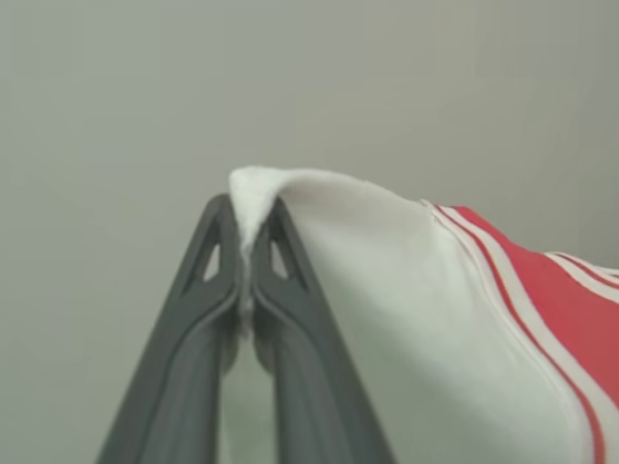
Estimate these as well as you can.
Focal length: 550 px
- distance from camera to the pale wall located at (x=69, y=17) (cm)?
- It's 29.2 cm away.
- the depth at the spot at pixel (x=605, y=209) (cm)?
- About 44.5 cm.
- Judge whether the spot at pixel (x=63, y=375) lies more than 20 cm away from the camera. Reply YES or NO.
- YES
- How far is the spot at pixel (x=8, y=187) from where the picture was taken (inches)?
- Depth: 12.4 in.
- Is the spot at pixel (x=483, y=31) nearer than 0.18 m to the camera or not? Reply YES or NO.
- NO
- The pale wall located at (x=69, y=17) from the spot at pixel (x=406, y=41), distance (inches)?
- It comes to 8.4 in.
